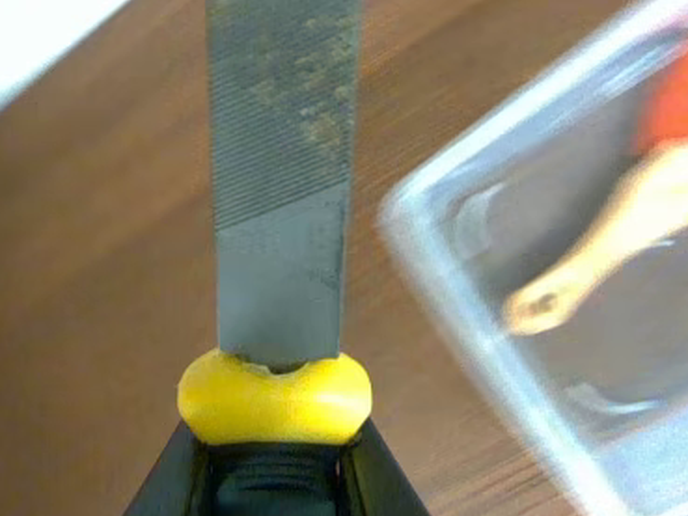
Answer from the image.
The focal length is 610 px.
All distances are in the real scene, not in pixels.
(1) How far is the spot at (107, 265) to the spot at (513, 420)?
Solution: Best guess: 11.2 in.
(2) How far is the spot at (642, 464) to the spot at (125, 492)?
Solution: Best guess: 12.9 in.
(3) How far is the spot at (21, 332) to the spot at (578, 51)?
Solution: Best guess: 16.5 in.
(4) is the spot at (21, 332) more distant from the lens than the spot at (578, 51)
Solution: Yep
